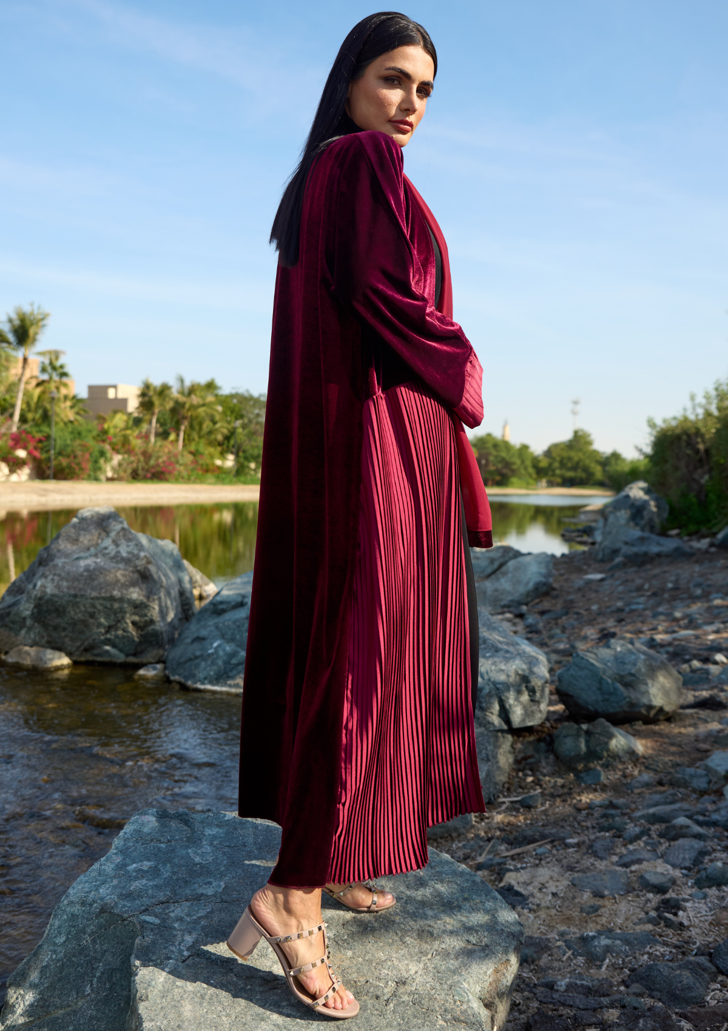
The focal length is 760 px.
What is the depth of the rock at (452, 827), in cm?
310.4
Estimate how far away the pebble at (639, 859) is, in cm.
256.6
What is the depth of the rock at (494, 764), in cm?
342.6
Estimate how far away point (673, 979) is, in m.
1.900
